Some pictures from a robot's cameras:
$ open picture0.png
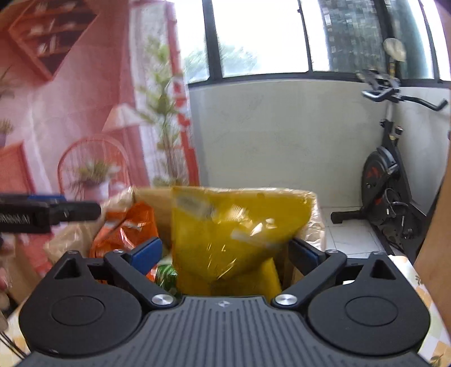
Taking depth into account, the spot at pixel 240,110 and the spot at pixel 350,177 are 98 cm apart.
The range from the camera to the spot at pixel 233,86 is 139 cm.
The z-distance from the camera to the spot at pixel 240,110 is 142 cm.
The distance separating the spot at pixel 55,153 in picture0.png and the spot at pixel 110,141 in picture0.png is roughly 31 cm.
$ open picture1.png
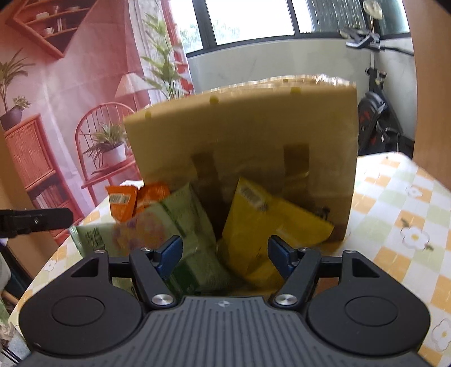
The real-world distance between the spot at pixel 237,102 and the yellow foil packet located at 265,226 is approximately 14 cm.
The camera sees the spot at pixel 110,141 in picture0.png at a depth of 97 cm.
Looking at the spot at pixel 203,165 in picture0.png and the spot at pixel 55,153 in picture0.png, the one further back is the spot at pixel 203,165 in picture0.png.
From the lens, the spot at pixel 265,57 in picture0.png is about 137 cm away.
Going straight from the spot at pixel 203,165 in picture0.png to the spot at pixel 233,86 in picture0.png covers 63 cm.
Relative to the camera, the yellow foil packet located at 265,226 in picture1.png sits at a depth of 22 cm.
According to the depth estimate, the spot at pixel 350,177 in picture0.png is 142 cm from the camera.
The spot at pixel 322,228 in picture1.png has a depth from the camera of 20 cm.
